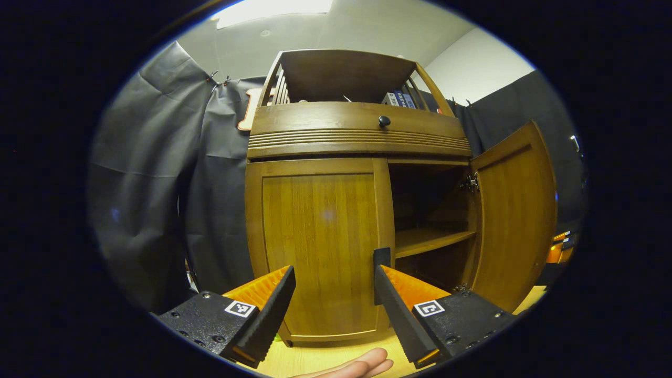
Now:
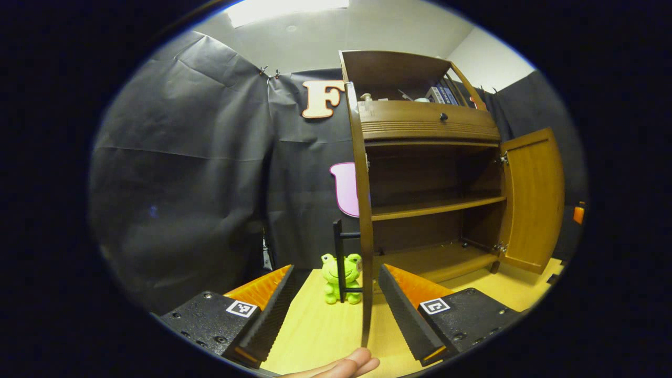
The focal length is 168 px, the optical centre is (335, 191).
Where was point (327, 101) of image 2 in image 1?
hidden
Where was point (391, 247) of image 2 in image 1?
hidden
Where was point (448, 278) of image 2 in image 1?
hidden
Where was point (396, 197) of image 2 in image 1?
hidden
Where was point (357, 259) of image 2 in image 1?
hidden
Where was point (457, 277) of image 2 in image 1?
hidden
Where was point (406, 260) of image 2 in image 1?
hidden
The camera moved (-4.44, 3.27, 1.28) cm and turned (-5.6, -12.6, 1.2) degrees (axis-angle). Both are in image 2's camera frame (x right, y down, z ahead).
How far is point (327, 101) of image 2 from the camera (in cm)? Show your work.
Match in image 1: hidden, so can't triangulate
Depth by eye ~ 77.9 cm
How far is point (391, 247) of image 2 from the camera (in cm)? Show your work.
Match in image 1: hidden, so can't triangulate
Depth by eye ~ 73.9 cm
